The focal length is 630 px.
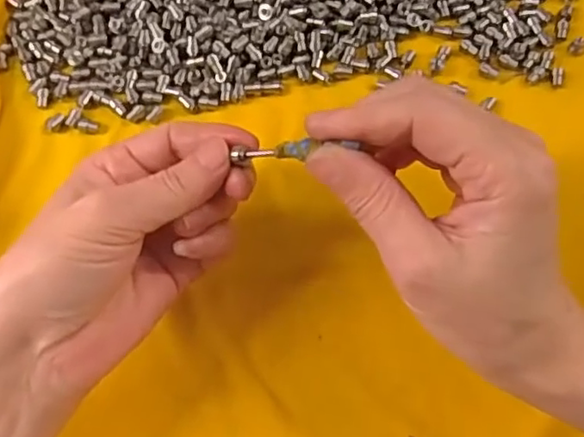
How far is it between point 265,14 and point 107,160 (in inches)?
4.84

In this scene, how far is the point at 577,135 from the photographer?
0.305 metres

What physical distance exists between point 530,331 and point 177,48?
0.219 meters

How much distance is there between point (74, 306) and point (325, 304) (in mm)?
110

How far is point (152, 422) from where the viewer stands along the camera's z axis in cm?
27.6

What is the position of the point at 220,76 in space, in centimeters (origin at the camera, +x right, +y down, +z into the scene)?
(-3.7, -7.4, 31.9)

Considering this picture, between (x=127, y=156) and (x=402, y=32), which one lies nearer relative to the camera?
(x=127, y=156)

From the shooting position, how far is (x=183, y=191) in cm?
22.7

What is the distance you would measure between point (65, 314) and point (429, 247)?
0.400 feet

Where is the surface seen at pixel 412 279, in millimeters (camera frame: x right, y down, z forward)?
(37, 18, 198)

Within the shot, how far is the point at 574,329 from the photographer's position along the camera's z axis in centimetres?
20.6

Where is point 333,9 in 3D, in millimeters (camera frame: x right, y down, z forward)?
(22, -112, 321)

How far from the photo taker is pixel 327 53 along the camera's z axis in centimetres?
32.3

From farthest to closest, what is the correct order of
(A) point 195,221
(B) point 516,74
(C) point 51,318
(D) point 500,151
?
1. (B) point 516,74
2. (A) point 195,221
3. (C) point 51,318
4. (D) point 500,151

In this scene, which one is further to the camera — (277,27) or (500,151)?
(277,27)

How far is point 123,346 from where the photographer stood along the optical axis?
23.8cm

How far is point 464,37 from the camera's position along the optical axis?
12.64 inches

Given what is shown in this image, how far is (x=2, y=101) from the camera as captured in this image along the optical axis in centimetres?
32.6

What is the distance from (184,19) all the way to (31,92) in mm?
89

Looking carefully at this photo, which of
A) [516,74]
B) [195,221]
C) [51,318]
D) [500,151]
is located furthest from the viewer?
[516,74]

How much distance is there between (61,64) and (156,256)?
142 mm

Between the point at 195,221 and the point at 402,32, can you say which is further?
the point at 402,32

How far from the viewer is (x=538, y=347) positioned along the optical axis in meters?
0.202
